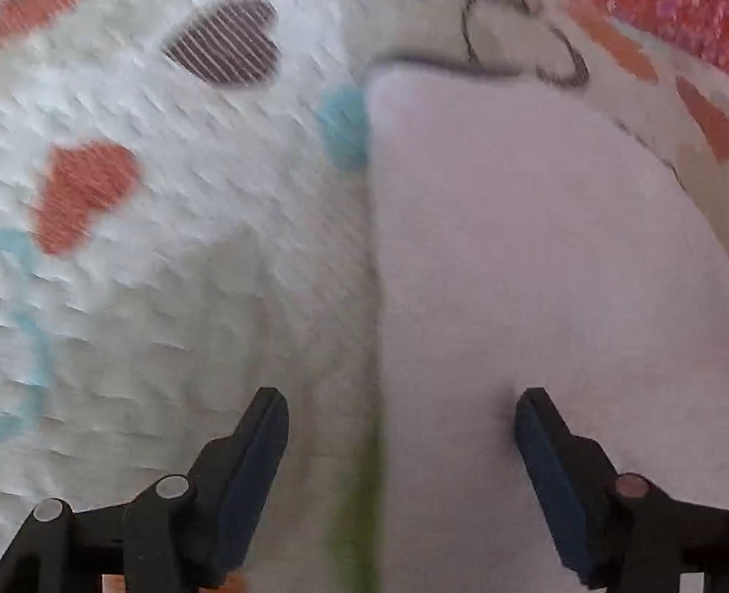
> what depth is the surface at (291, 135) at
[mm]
211 mm
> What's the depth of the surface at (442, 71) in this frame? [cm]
19.6 cm
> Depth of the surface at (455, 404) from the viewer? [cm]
13.3 cm
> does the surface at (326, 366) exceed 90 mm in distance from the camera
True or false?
true
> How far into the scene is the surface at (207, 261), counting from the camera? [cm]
18.3 cm
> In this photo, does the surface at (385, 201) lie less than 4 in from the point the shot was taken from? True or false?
false
